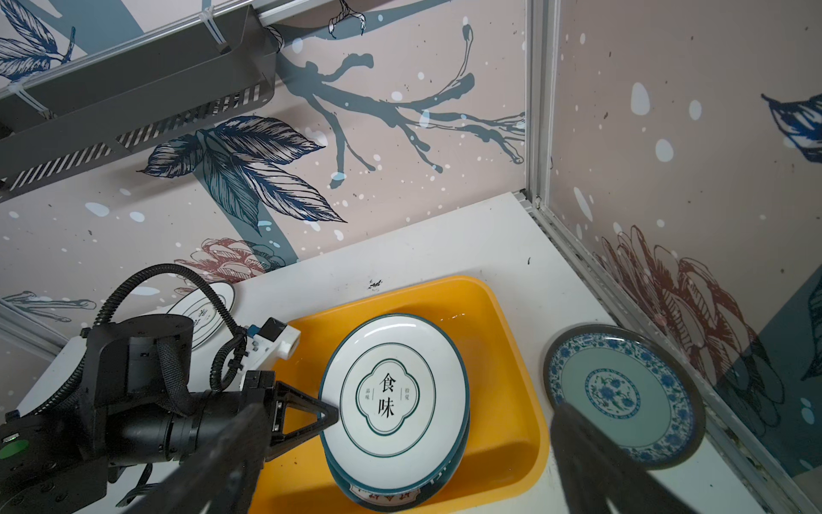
Measure how far the blue-green plate seen at (623, 391) is from the gripper's fingertips.
Options: 778 mm | 363 mm | 1138 mm | 532 mm
363 mm
